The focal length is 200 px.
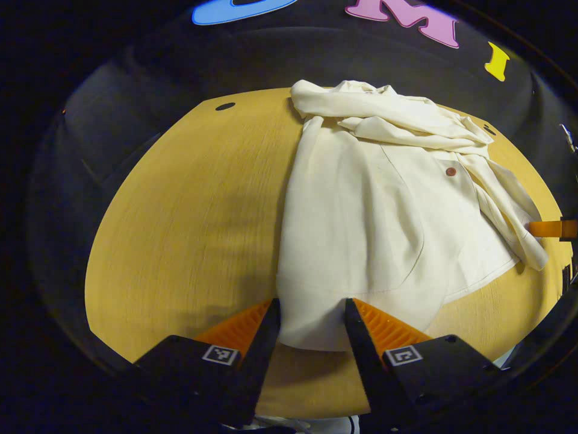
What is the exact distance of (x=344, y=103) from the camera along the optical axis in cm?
25.1

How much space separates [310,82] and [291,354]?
0.64m

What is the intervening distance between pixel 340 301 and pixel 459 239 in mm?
147

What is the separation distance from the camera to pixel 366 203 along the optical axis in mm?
180

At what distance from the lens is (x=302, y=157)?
223mm

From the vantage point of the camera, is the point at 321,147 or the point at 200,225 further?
the point at 321,147

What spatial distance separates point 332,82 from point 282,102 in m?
0.19

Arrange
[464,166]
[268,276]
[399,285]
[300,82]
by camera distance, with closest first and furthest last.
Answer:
1. [399,285]
2. [268,276]
3. [464,166]
4. [300,82]

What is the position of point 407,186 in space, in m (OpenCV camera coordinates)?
(0.134, -0.041, 0.187)

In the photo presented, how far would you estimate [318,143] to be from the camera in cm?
24.7

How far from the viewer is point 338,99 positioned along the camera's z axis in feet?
0.83

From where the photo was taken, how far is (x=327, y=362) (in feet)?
0.36

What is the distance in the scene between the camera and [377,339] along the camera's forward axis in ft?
0.24

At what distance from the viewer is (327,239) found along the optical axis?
0.16m

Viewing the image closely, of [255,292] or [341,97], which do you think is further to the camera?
[341,97]

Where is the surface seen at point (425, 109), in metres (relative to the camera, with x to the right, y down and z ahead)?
(0.260, -0.251, 0.253)

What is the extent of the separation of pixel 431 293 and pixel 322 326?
0.10m

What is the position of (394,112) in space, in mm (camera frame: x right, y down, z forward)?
(163, -196, 233)

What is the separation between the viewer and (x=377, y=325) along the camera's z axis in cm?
8.9

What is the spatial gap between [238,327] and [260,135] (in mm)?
299

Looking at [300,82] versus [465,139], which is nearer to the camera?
[465,139]

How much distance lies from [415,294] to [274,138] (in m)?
0.29

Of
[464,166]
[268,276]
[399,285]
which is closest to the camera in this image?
[399,285]
